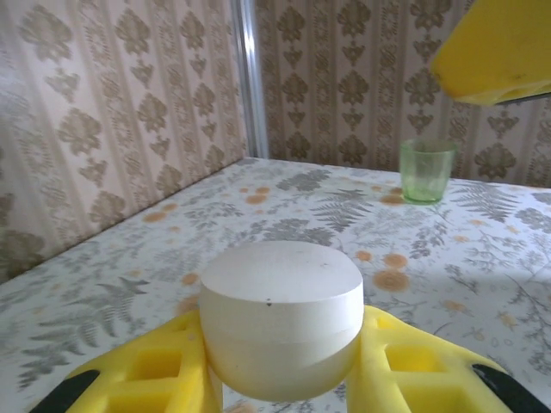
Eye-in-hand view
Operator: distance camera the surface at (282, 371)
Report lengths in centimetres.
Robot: about 7 cm
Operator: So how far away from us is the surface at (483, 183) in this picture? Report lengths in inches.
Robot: about 23 in
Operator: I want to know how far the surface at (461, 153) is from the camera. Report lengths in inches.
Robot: about 26 in
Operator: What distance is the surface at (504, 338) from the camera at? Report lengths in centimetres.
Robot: about 30 cm
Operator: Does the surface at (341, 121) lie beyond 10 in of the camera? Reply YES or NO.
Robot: YES
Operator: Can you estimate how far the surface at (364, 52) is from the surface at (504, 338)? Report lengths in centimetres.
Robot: about 57 cm
